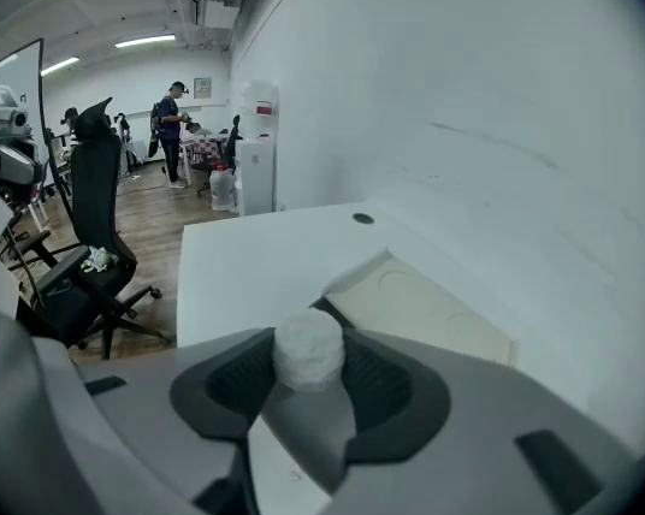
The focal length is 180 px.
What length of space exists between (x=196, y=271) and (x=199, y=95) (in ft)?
17.08

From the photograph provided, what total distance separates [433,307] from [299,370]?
18.4 cm

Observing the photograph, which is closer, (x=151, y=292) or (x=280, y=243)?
(x=280, y=243)

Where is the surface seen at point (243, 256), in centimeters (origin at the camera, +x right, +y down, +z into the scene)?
(-14.8, 0.0, 32.5)

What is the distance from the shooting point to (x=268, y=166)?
4.306ft

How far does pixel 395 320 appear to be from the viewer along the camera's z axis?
7.26 inches

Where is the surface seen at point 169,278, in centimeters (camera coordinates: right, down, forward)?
(-109.7, 17.4, 106.2)

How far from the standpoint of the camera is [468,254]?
383 mm

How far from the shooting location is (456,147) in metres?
0.34

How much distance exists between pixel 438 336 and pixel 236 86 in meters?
4.05

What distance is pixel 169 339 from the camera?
0.77m

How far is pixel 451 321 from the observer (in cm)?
18.7

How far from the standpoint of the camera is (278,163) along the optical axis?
1258mm

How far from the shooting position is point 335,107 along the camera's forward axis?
629 mm

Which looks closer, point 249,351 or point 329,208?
point 249,351

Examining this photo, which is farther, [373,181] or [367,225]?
[373,181]

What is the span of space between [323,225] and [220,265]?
0.26 metres
